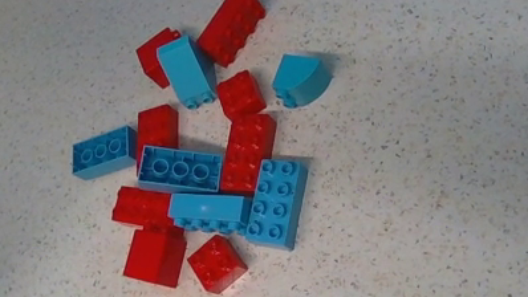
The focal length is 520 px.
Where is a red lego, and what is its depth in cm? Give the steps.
Pixel: (239, 13)
Edges: (215, 13), (248, 36)
Size in pixels = sqrt((248 - 215)^2 + (36 - 13)^2) = 40 px
Physical size ≈ 3.5 cm
Distance = focal length * physical size / size in pixels = 520 * 3.5 / 40 = 45.5 cm
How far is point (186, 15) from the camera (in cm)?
51.0
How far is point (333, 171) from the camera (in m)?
0.388
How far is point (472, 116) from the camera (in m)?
0.355
